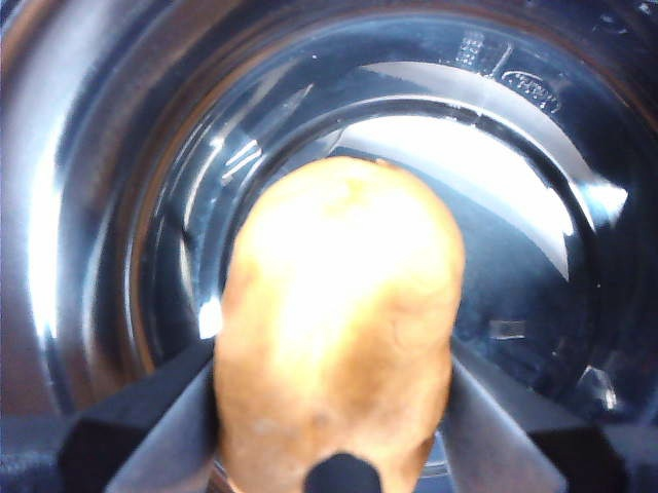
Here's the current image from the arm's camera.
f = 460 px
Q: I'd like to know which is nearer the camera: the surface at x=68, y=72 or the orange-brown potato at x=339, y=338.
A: The orange-brown potato at x=339, y=338 is nearer.
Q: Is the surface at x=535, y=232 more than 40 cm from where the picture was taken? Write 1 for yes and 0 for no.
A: 0
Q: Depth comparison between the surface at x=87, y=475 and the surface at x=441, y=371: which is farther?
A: That would be the surface at x=441, y=371.
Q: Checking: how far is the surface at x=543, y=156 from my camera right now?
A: 17.2 cm, roughly.
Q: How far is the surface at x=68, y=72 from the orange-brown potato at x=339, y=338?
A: They're about 9.0 cm apart.
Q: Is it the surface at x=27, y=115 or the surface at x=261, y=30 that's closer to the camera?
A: It looks like the surface at x=27, y=115 is nearer.
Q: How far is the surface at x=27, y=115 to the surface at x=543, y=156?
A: I get 16.1 cm.
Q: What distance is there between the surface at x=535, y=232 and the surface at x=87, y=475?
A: 15.9 cm or so.
